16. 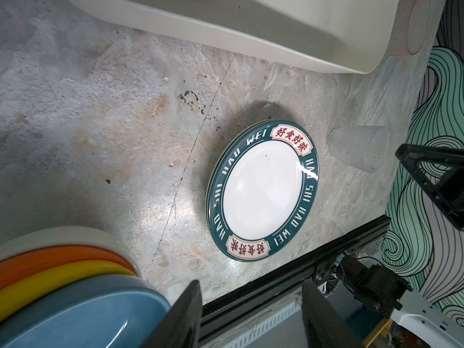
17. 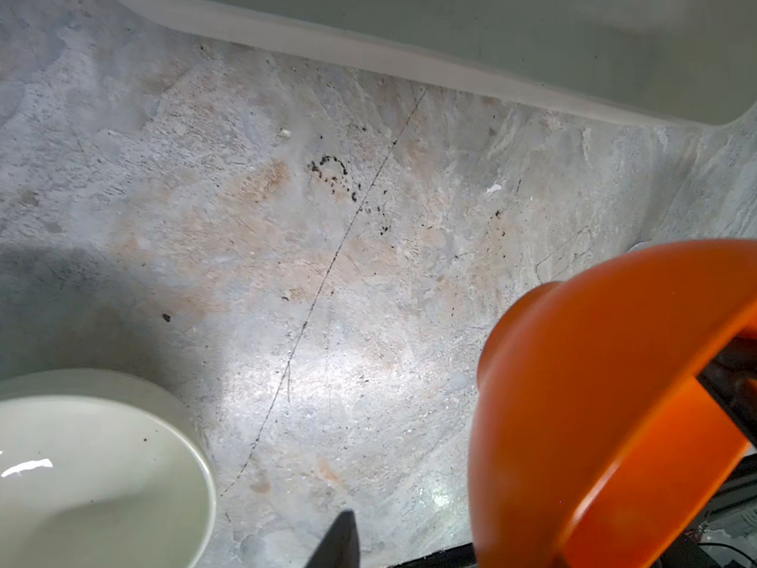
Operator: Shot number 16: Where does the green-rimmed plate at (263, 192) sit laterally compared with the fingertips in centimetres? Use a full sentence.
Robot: The side-to-side move that centers the gripper on the green-rimmed plate at (263, 192) is 2.4 centimeters to the right.
